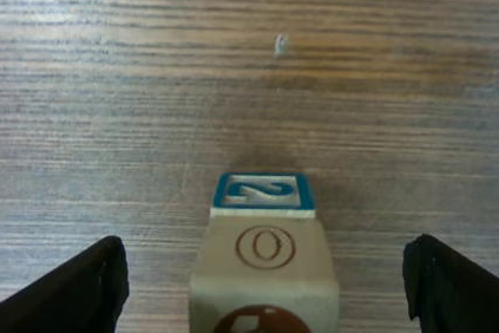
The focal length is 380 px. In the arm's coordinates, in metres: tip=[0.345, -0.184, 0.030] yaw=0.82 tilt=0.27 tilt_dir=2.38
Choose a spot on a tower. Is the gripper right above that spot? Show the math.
Tower: pixel (264, 274)
Going straight down, the gripper lands at: (268, 256)
Error right in the image ≈ 0.000 m
Error up in the image ≈ 0.006 m (measured in the arm's xy plane; from this camera angle, the point appears below the landing spot)
Image right, in the arm's axes = (cos(yaw), sin(yaw)) = (cos(0.82), sin(0.82)) = (0.682, 0.731)
Image up, in the arm's axes = (-sin(yaw), cos(yaw)) = (-0.731, 0.682)
Move = error right × image right + error up × image up = 0.000 × (0.682, 0.731) + 0.006 × (-0.731, 0.682) = (-0.004, 0.004) m
New position = tip + move = (0.345, -0.184) + (-0.004, 0.004) = (0.341, -0.180) m
Distance to move = √((-0.004)² + 0.004²) = 0.006 m
Lined up (within 0.02 m)? 0.006 < 0.02, so yes
